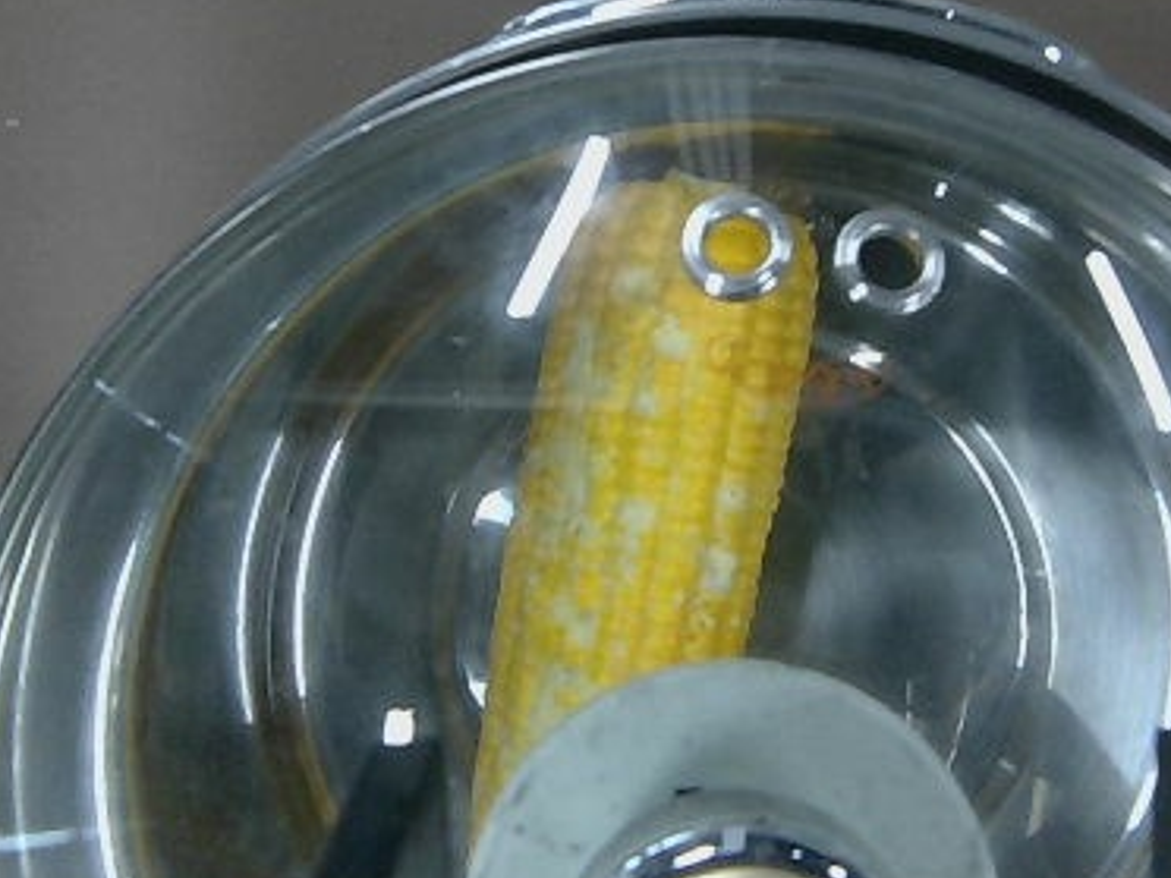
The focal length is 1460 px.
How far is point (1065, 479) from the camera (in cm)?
27.8
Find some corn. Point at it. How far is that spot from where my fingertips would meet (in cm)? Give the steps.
Where the fingertips would meet: at (797, 798), depth ≈ 16.0 cm
Corn: at (668, 385), depth ≈ 25.8 cm
Forward = object depth - fingertip depth = 25.8 - 16.0 = 9.8 cm
Right of the fingertips ≈ -1.6 cm
Down from the fingertips ≈ -3.6 cm
Distance = √(forward² + right² + down²) = √(9.8² + (-1.6)² + (-3.6)²) = 10.6 cm
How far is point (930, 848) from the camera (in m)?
0.182
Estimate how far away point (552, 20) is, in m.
0.225
